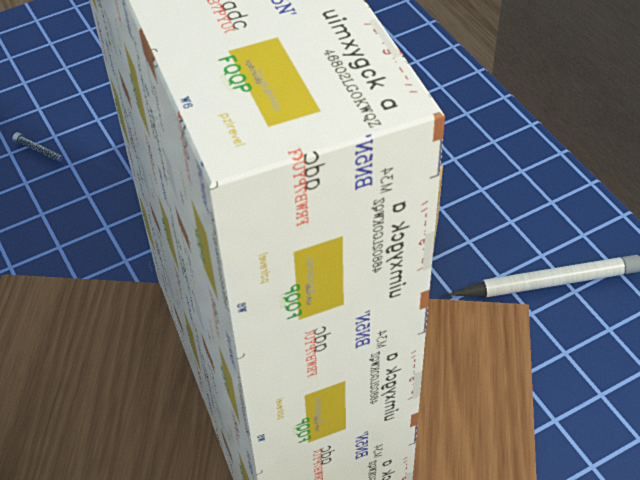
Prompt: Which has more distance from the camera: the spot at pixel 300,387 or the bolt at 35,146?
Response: the bolt at 35,146

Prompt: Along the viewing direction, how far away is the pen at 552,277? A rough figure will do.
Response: 19 inches

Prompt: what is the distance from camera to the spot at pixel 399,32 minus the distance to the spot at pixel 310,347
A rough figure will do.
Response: 13 inches

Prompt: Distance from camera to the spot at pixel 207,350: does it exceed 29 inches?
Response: nope

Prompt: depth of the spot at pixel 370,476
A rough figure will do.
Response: 14 inches

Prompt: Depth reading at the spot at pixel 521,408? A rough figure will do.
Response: 18 inches

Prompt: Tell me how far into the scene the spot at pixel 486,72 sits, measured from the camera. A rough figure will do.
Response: 24 inches

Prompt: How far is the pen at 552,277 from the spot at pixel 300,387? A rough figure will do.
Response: 9 inches

